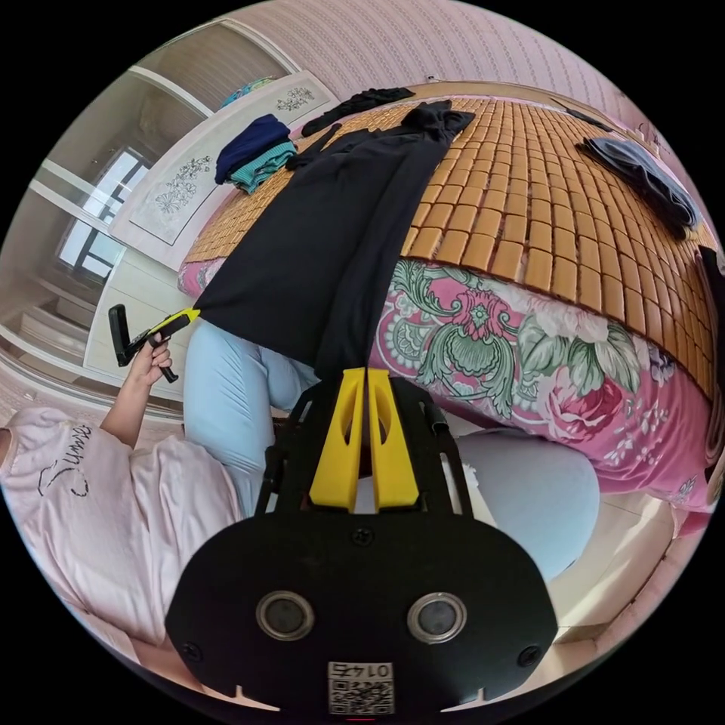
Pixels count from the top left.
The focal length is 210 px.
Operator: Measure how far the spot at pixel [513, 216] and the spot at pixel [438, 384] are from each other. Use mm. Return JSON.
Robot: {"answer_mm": 159}
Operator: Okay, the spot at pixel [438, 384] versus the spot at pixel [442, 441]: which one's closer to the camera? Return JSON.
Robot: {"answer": "spot at pixel [442, 441]"}
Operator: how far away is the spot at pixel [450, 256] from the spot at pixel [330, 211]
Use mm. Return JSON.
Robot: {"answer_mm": 172}
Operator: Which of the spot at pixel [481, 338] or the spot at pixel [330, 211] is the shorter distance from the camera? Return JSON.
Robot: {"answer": "spot at pixel [481, 338]"}
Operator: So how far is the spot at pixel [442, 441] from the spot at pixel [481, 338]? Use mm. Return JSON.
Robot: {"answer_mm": 84}
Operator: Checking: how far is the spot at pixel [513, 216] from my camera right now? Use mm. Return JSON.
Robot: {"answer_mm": 122}
